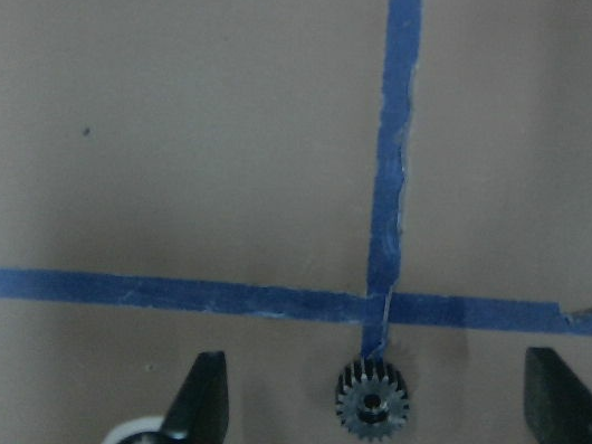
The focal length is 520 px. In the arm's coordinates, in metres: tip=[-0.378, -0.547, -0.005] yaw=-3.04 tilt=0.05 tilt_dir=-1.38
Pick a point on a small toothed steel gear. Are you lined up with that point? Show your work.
Small toothed steel gear: pixel (372, 398)
Spot straight below the gripper: (372, 363)
Gap right in the image ≈ 0.000 m
Gap up in the image ≈ -0.008 m
Image right, in the arm's axes = (cos(yaw), sin(yaw)) = (cos(-3.04), sin(-3.04)) = (-0.995, -0.101)
Image up, in the arm's axes = (-sin(yaw), cos(yaw)) = (0.101, -0.995)
Move = gap right * image right + gap up * image up = 0.000 * (-0.995, -0.101) + (-0.008) * (0.101, -0.995) = (-0.001, 0.008) m
Goal = tip + move = (-0.378, -0.547) + (-0.001, 0.008) = (-0.379, -0.539) m
Distance to move = sqrt((-0.001)^2 + 0.008^2) = 0.008 m
Lined up (within 0.02 m)? 0.008 < 0.02, so yes
